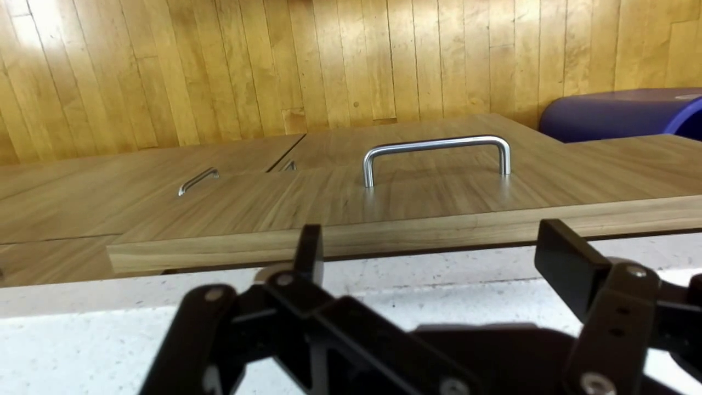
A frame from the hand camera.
distance from camera to pixel (384, 55)? 0.938 m
distance from camera to pixel (20, 39)? 0.976 m
distance from camera to pixel (263, 104)? 0.995 m
distance from camera to pixel (629, 283)? 0.112 m
distance from camera to pixel (531, 84)? 0.934 m
distance from camera to pixel (569, 79)? 0.924 m
Estimate the distance between the camera and pixel (656, 344). 0.114 m
